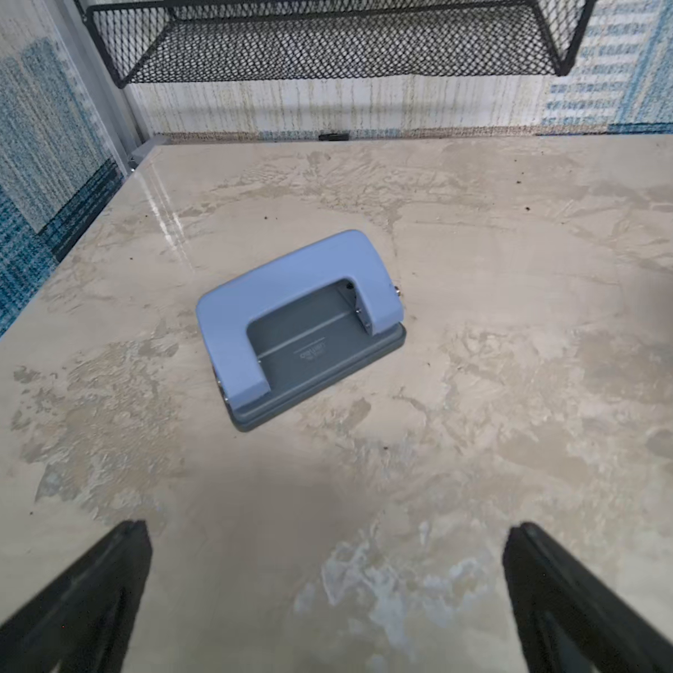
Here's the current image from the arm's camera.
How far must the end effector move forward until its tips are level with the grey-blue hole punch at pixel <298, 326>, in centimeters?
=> 12.6 centimeters along the approach axis.
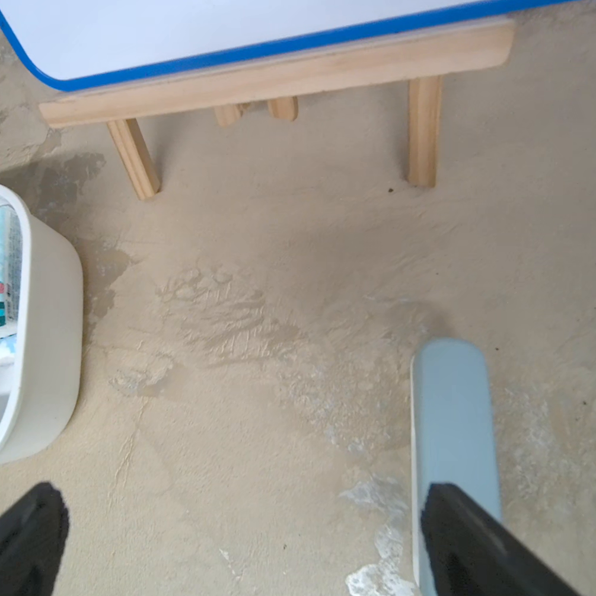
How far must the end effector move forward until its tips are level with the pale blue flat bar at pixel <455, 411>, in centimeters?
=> 6.5 centimeters along the approach axis.
